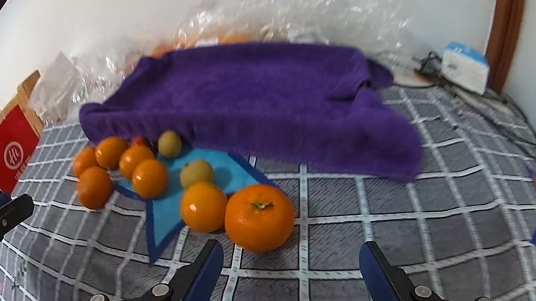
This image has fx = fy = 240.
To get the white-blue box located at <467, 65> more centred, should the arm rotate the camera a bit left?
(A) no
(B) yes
A
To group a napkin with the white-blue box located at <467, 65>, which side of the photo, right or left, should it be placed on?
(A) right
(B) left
A
